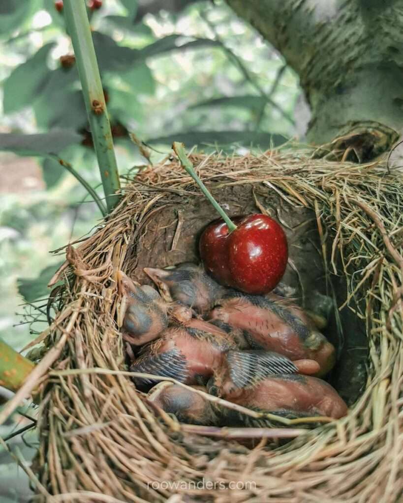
camera to the twig at <244, 432> distance pls
Reply in plain English.
Answer: The distance from the camera to the twig at <244, 432> comes out to 16.0 cm.
Next, the distance between the red cherry at <240, 244> and the cherry stem at <200, 183>. Reply in plain English.
Answer: Taking depth into account, the red cherry at <240, 244> and the cherry stem at <200, 183> are 2.3 cm apart.
What distance separates the cherry stem at <200, 183> from the camera? Reply in plain English.
Answer: The distance from the camera to the cherry stem at <200, 183> comes out to 20.0 cm.
